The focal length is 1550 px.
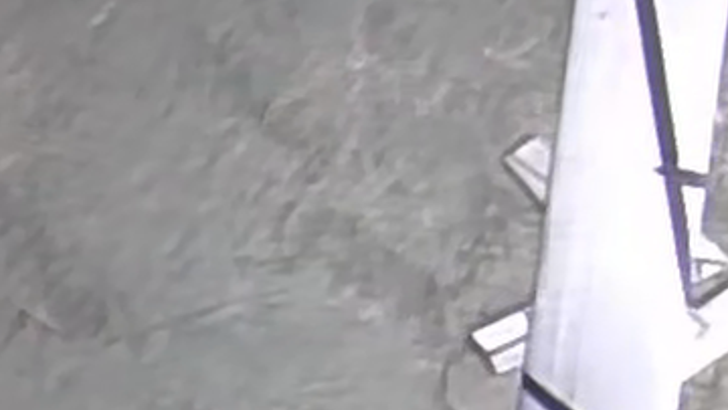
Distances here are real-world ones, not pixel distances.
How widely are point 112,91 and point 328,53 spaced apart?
115 millimetres

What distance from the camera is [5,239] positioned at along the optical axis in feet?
2.539

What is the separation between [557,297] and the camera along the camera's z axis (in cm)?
20.3

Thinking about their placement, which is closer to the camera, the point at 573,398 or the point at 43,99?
the point at 573,398

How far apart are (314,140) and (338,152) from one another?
0.014 metres

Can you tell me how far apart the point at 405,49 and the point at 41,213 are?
0.207 meters

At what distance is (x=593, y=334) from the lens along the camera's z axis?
20.3 centimetres

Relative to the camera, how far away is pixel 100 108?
0.802 meters

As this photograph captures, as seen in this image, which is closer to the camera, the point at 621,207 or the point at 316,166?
the point at 621,207

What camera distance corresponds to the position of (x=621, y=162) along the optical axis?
0.203 m

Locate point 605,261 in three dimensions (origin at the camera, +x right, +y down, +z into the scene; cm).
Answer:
(3.1, 0.7, 20.3)

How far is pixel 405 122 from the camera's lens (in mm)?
804

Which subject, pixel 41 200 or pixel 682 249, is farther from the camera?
pixel 41 200

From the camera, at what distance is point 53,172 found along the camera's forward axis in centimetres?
78.6

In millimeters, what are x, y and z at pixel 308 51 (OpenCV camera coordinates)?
(-29, -81, 815)

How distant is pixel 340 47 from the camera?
0.817 metres

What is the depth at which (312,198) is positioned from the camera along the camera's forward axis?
2.577 feet

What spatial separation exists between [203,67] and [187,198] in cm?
7.5

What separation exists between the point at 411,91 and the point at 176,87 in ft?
0.403

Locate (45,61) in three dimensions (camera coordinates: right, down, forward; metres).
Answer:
(-0.167, -0.075, 0.806)

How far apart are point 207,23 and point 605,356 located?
0.640 meters
